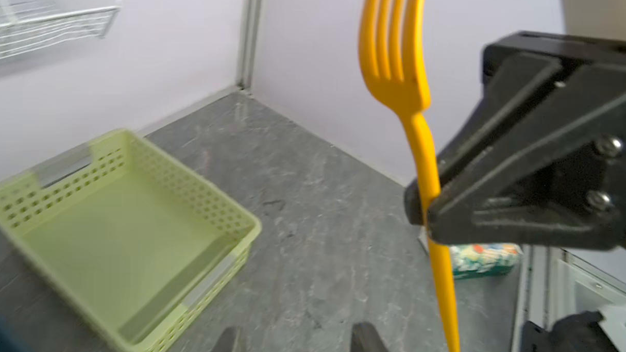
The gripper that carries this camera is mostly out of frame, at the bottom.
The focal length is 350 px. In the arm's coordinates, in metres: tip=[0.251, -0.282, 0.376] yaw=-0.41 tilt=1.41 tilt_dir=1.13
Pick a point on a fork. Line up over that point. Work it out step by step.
Fork: at (391, 53)
Where the gripper would land: below the picture
Gap right in the picture: about 0.018 m
Gap up in the picture: about 0.045 m
Picture right, in the arm's axes = (cos(yaw), sin(yaw)) = (cos(-0.41), sin(-0.41)) = (0.917, -0.399)
Picture up, in the arm's axes = (-sin(yaw), cos(yaw)) = (0.399, 0.917)
Move = gap right * picture right + gap up * picture up = 0.018 * (0.917, -0.399) + 0.045 * (0.399, 0.917) = (0.034, 0.034) m
New position = tip + move = (0.251, -0.282) + (0.034, 0.034) = (0.285, -0.248) m
Length of the move = sqrt(0.034^2 + 0.034^2) = 0.048 m
Lined up before the move (within 0.02 m)? 0.048 >= 0.02, so no
